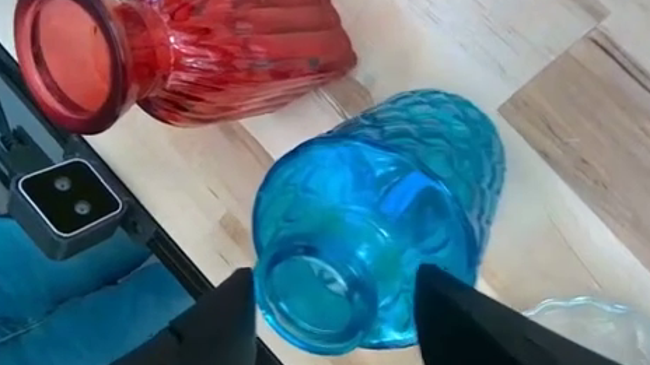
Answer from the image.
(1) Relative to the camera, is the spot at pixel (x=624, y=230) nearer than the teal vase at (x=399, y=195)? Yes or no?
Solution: no
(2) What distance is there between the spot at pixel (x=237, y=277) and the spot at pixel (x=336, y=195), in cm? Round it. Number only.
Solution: 3
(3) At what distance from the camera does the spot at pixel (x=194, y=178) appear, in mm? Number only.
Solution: 245
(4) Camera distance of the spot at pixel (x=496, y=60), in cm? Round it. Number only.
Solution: 17
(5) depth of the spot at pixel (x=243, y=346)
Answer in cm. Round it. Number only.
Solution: 8
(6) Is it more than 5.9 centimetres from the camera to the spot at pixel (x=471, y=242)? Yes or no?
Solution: yes
